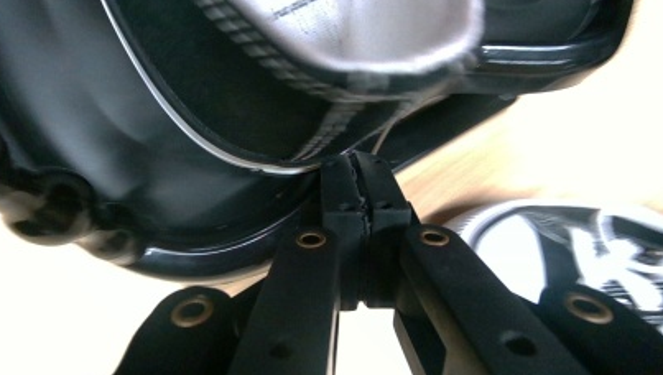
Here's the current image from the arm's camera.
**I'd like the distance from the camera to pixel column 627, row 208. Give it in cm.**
Looks like 20.6 centimetres.

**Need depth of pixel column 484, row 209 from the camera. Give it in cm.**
21.4 centimetres from the camera.

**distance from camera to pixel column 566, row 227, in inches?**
8.2 inches, roughly.

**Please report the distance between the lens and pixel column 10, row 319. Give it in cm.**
That's 18.5 centimetres.

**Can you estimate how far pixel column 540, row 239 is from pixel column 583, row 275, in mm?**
Just about 27 millimetres.

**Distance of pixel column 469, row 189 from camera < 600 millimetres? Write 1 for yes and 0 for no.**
1

